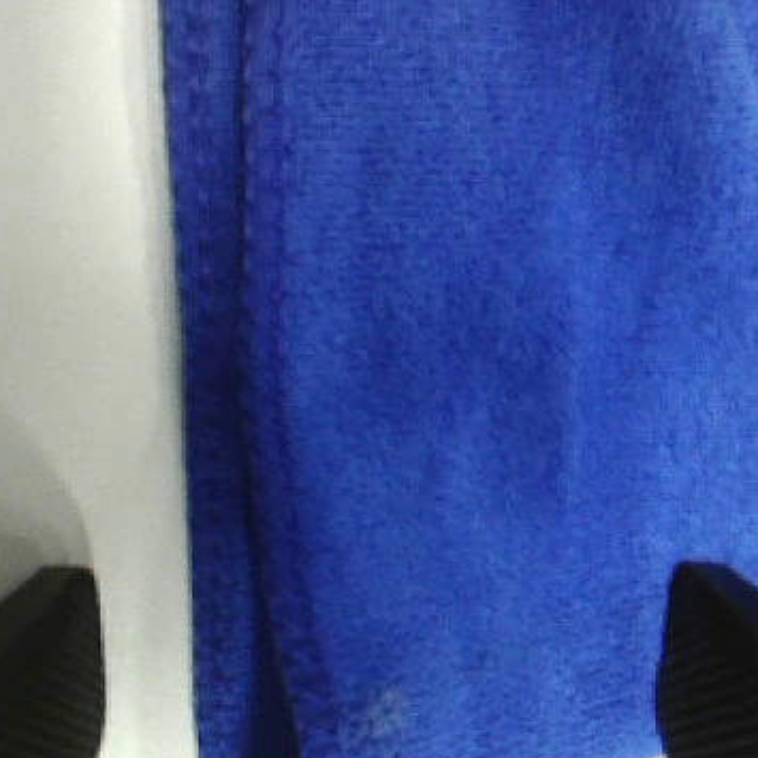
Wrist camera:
**Question:** Does reaching the towel at [624, 233] mean moving the hand left or right?
**Answer:** Right.

**Question:** Gripper vs the towel at [624, 233] in the camera picture: move up or move down to point straight at it?
**Answer:** Up.

**Question:** What forward advance puts the fingertips level with the towel at [624, 233]? A rough figure will do.
**Answer:** Roughly 5 cm.

